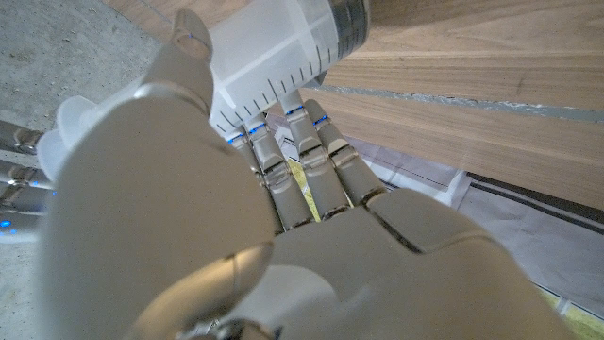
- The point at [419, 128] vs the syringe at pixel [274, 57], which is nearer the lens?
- In the comparison between the point at [419, 128] and the syringe at pixel [274, 57], the closer to the camera is the syringe at pixel [274, 57].
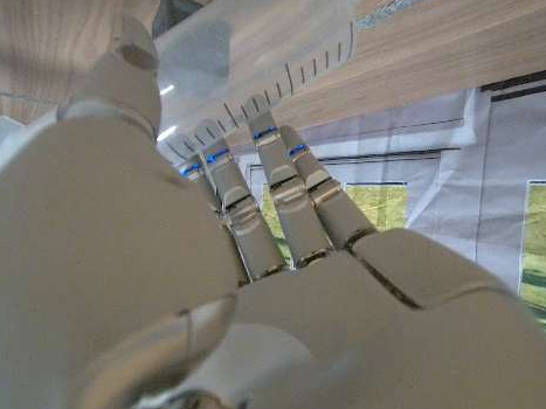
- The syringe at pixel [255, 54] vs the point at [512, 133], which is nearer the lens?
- In the comparison between the syringe at pixel [255, 54] and the point at [512, 133], the closer to the camera is the syringe at pixel [255, 54].
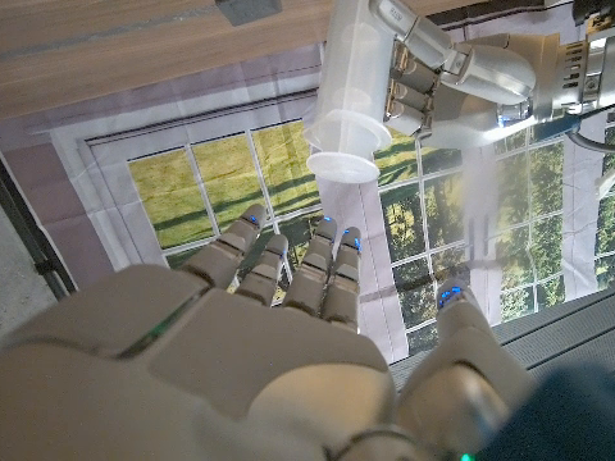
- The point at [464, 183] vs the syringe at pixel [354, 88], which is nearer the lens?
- In the comparison between the point at [464, 183] and the syringe at pixel [354, 88], the closer to the camera is the syringe at pixel [354, 88].
